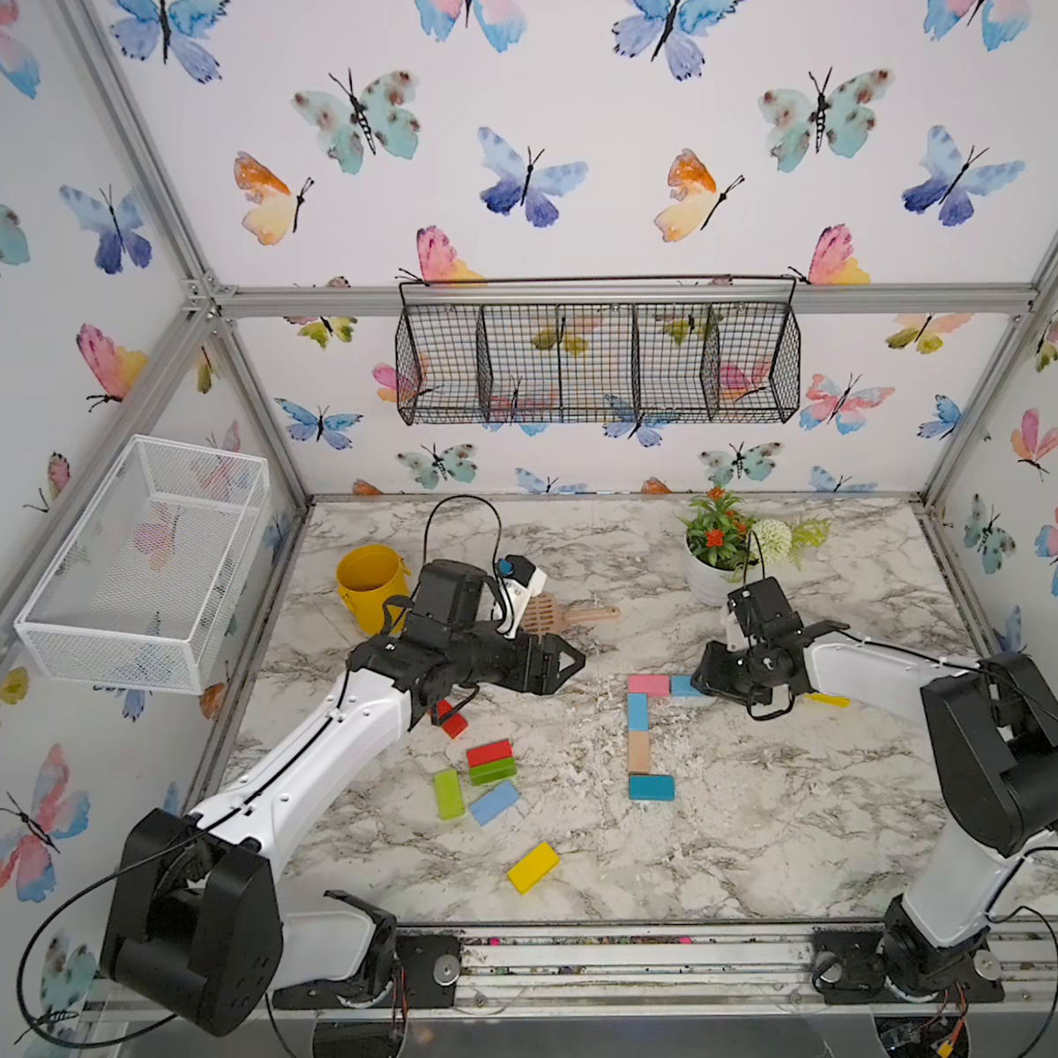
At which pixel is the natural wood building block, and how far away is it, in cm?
(639, 743), 92.3 cm
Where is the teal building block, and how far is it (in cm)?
(643, 788), 89.6 cm
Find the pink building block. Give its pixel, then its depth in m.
(656, 685), 0.979 m
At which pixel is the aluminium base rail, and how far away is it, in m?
(763, 971), 0.767 m
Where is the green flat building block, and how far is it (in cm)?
(495, 771), 88.7 cm
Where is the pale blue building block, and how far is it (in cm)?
(498, 800), 88.0 cm
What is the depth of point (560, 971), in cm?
76.6
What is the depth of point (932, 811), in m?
0.873
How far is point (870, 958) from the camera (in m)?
0.753
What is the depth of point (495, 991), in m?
0.746
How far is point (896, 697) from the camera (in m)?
0.588
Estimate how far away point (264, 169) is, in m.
0.841
